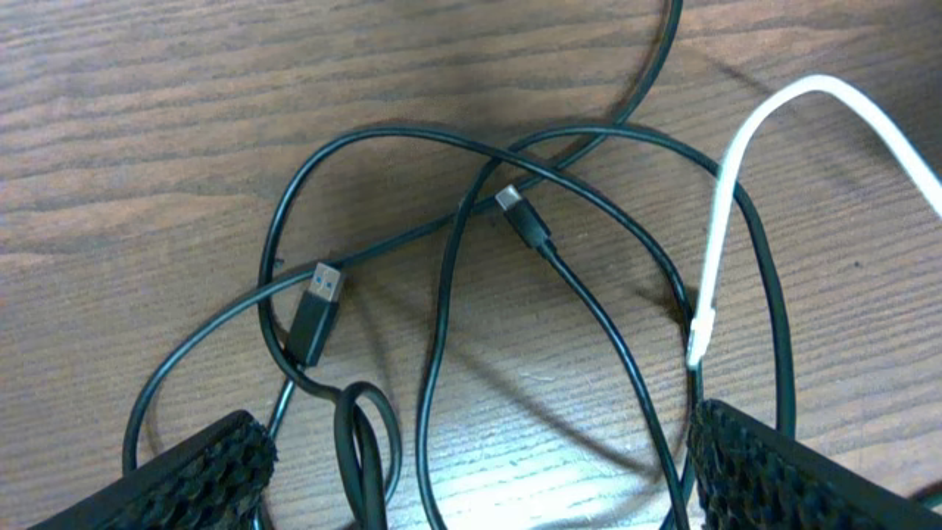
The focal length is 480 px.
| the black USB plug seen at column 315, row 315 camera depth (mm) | 182 |
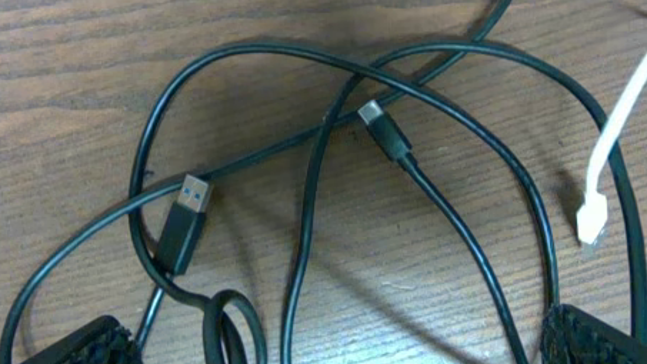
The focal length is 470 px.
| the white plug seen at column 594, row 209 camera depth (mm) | 196 |
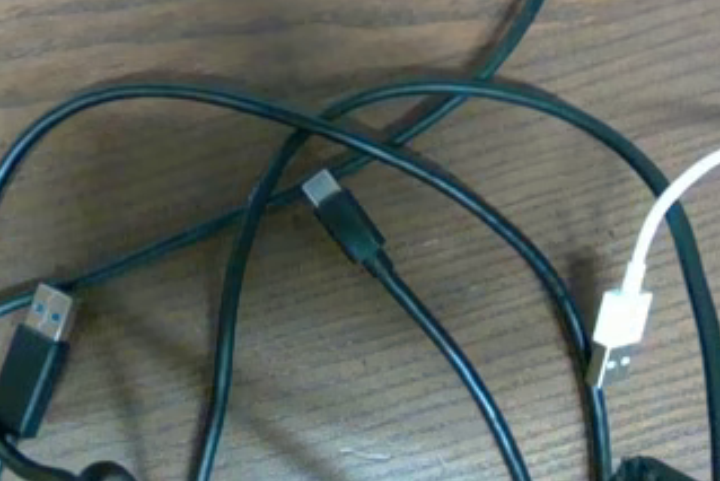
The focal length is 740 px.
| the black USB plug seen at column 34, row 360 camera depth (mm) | 188 |
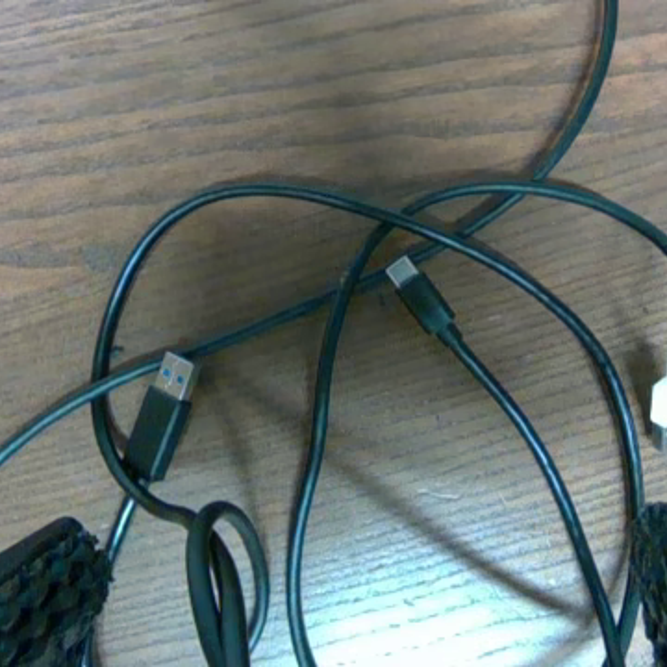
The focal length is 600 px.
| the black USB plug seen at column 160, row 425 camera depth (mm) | 185 |
